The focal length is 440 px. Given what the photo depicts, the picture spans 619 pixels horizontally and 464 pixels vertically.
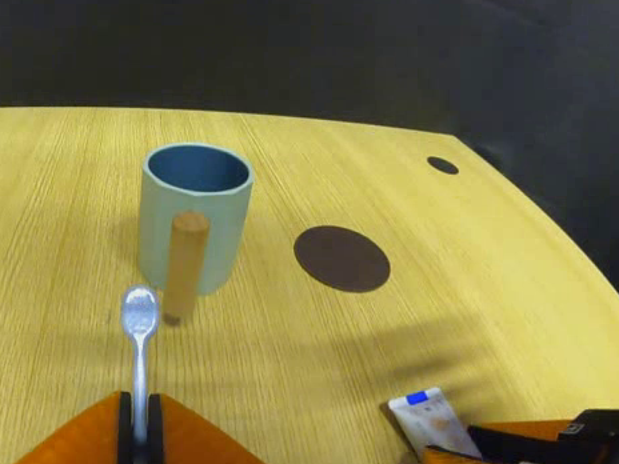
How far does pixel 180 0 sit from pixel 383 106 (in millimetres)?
387

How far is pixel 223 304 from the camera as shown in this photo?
33.1 centimetres

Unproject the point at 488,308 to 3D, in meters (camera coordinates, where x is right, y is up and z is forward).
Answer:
(0.197, -0.088, 0.418)

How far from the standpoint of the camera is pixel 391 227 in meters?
0.49

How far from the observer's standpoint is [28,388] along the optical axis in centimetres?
21.3

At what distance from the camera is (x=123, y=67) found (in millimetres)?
532

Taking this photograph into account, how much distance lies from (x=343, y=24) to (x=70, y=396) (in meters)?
0.63

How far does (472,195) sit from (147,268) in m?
0.51

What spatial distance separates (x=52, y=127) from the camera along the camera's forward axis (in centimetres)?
49.9

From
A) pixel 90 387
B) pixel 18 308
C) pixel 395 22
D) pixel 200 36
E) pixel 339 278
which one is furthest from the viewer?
pixel 395 22

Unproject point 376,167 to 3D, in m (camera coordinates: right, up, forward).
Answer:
(0.103, 0.103, 0.619)

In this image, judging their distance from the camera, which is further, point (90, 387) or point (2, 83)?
point (2, 83)

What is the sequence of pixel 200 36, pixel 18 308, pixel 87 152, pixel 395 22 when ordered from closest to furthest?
pixel 18 308
pixel 87 152
pixel 200 36
pixel 395 22

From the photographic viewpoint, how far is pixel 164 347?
280 millimetres

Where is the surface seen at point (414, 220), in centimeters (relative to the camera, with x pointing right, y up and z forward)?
(13.2, 1.4, 52.0)

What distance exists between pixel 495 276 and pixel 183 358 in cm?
36.5

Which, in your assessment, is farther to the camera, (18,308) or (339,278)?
(339,278)

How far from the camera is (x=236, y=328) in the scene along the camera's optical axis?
0.32m

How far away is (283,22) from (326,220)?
0.34 metres

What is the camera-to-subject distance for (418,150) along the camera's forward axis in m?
0.72

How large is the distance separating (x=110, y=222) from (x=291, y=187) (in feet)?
0.73

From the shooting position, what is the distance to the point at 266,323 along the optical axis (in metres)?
0.33

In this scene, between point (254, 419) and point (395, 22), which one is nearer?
point (254, 419)
